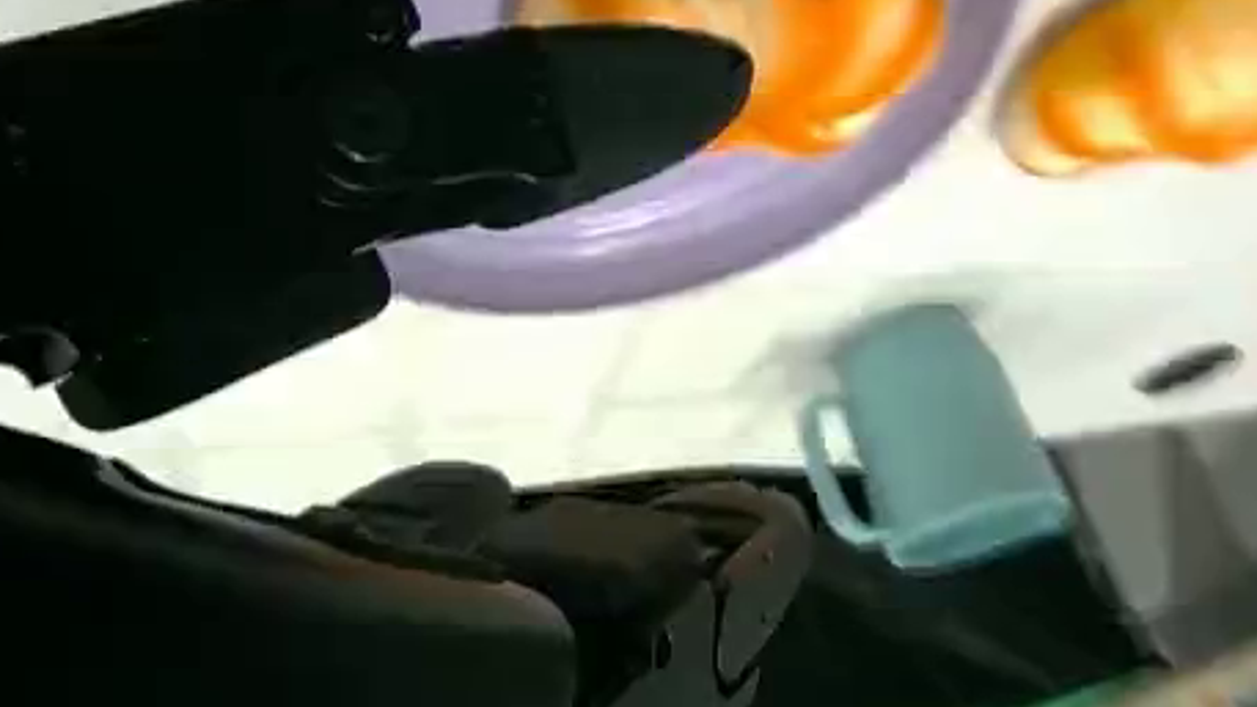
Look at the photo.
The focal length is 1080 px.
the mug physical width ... 94 mm
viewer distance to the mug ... 426 mm
